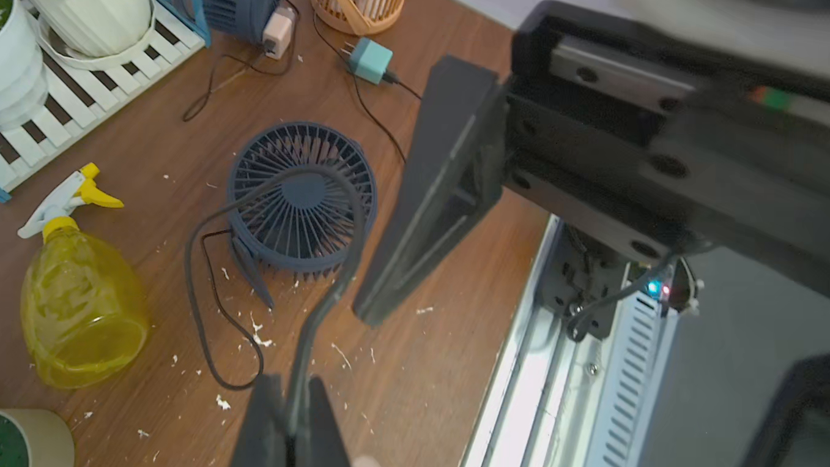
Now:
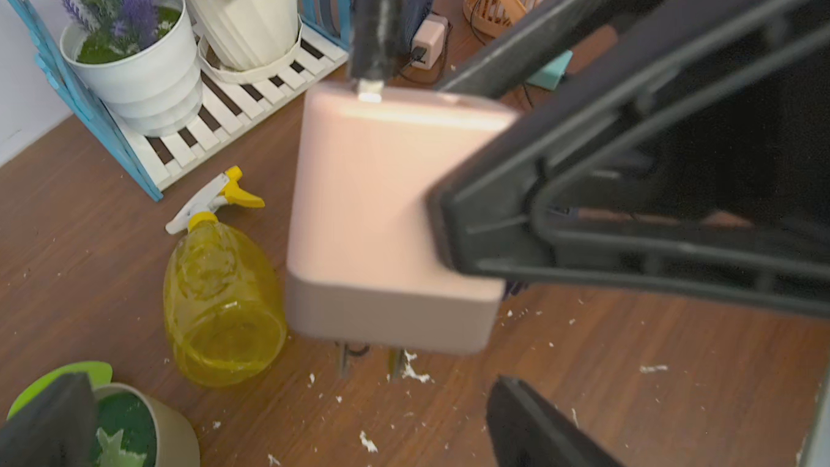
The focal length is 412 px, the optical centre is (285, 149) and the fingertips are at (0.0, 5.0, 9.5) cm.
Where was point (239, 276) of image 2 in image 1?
[98, 292]
